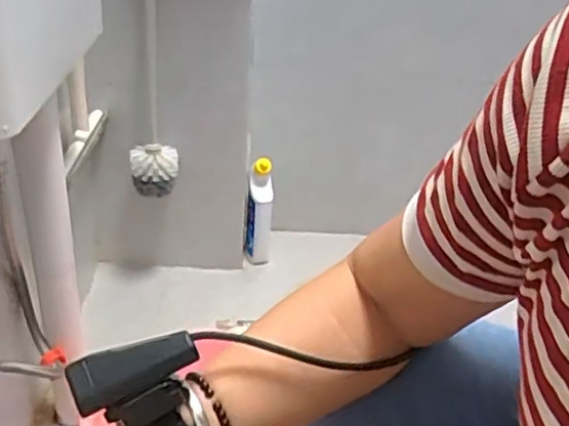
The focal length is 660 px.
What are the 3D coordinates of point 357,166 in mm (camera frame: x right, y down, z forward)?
(152, -97, 1364)

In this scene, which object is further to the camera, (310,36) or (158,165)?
(310,36)

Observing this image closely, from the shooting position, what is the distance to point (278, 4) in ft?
3.909

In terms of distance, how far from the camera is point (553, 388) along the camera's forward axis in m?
0.272

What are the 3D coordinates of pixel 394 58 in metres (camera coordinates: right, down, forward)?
(0.220, -0.309, 1.305)

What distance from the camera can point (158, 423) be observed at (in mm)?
367

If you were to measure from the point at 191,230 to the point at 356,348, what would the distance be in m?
0.959

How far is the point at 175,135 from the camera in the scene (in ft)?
4.055

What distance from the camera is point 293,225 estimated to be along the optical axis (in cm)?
137.6

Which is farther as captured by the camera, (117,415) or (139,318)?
(139,318)

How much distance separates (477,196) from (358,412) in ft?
0.643

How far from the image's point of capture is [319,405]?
0.409 meters

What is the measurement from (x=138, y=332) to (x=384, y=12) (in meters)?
0.760

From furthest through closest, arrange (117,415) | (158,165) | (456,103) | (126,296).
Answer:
(456,103) > (126,296) > (158,165) > (117,415)

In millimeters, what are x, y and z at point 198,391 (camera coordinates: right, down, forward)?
(-51, 105, 390)

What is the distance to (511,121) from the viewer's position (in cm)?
29.5

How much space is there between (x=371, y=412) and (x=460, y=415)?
60 millimetres

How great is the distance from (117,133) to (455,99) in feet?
2.261

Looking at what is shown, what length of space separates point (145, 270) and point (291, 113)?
41.9 centimetres

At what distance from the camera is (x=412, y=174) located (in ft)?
4.558

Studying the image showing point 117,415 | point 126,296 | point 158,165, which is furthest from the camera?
point 126,296

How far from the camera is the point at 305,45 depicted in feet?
4.096

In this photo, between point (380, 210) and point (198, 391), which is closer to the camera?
point (198, 391)
